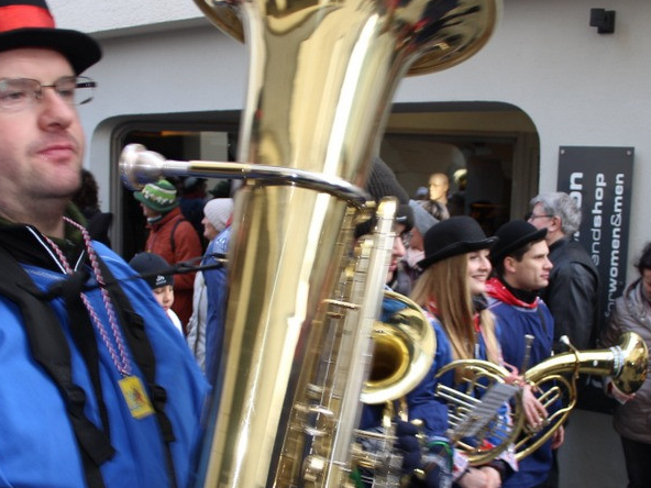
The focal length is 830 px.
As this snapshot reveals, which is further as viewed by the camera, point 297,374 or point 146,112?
point 146,112

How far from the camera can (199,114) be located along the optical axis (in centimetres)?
762

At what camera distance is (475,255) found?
342cm

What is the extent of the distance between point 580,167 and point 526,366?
1.60 m

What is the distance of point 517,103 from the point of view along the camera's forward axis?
5271 mm

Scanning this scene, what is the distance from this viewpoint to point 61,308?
1.43 metres

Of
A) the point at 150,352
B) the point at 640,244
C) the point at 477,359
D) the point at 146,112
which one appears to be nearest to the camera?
the point at 150,352

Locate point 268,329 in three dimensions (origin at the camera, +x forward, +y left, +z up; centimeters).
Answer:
(131, 9, -14)

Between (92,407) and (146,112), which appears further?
(146,112)

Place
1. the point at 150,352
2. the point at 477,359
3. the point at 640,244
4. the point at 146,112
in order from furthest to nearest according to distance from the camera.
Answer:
1. the point at 146,112
2. the point at 640,244
3. the point at 477,359
4. the point at 150,352

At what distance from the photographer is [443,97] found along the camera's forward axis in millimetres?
5663

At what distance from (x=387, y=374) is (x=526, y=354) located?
155cm

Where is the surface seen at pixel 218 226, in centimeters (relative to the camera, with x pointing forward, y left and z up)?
(496, 63, 10)

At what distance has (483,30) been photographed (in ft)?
5.75

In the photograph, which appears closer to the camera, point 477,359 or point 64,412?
point 64,412

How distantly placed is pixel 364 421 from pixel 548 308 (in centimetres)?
239

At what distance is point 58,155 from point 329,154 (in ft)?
1.51

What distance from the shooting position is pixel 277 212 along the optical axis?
1.37 metres

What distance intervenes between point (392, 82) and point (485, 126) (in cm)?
660

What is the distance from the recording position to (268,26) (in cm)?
157

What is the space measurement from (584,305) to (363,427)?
8.09 feet

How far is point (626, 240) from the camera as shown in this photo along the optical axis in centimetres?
476

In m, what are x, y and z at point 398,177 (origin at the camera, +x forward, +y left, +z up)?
(8.91, -0.78, 0.71)
